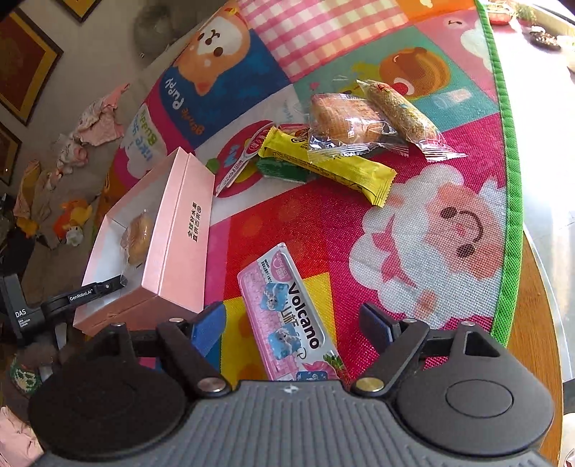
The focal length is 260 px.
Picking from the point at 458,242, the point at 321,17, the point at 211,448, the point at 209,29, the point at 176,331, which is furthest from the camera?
the point at 209,29

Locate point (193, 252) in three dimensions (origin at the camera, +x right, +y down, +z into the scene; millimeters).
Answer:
(-96, 8, 255)

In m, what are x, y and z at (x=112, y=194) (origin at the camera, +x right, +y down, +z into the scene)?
(-0.404, -0.111, 0.505)

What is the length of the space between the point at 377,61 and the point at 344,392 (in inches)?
13.80

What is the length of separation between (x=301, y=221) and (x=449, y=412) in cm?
19.6

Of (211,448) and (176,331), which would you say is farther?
(176,331)

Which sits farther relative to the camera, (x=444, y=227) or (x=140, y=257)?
(x=140, y=257)

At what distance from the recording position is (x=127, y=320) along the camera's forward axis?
22.4 centimetres

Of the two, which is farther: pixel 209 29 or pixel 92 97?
pixel 92 97

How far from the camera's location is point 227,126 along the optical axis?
1.271 feet

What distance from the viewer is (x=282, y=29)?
0.286 metres

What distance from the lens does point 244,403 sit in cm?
5.1

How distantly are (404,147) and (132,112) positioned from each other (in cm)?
120.9

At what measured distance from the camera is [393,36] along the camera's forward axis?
0.260m

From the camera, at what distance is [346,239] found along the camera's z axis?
0.196 meters

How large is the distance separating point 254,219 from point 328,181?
8.0 centimetres

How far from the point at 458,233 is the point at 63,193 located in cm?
199.5

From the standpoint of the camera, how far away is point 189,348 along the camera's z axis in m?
0.073

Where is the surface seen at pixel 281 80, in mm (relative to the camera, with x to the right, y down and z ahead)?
(-14, -233, 334)

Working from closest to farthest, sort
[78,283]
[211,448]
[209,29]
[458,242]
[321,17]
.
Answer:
1. [211,448]
2. [458,242]
3. [321,17]
4. [209,29]
5. [78,283]

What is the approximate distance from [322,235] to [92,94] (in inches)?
61.85

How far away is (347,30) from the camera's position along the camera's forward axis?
0.276 metres

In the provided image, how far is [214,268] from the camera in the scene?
0.842 ft
